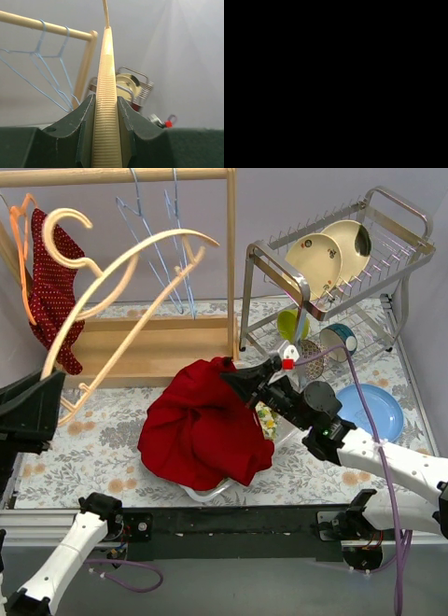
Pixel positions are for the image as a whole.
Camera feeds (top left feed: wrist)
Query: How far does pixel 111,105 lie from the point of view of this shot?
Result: 126 mm
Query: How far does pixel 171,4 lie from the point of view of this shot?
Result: 1035 mm
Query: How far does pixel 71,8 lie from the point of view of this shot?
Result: 794 mm
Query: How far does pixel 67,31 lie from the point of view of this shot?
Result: 545 mm
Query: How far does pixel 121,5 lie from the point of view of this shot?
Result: 930 mm
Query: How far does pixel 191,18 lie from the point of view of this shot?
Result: 929 mm
